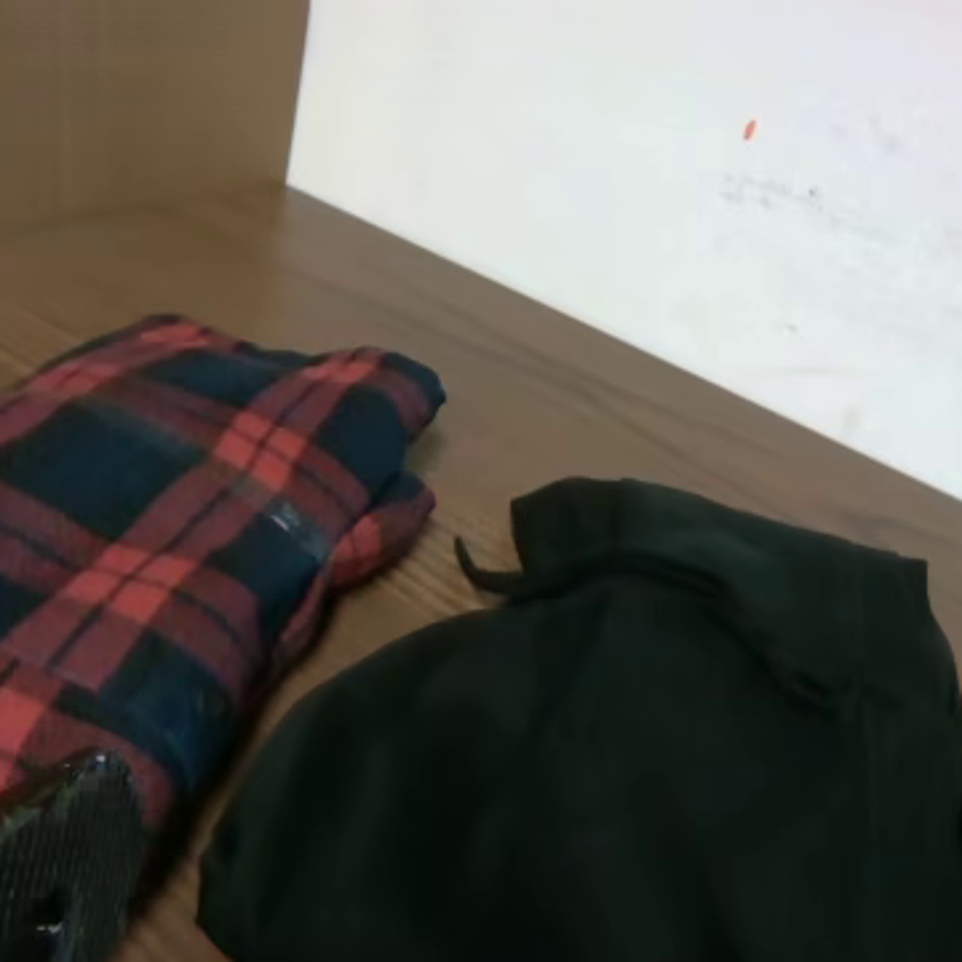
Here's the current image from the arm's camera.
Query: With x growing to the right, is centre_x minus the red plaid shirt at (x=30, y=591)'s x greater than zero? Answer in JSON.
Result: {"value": "yes"}
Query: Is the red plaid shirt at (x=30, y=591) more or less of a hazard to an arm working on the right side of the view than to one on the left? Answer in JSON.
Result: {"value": "less"}
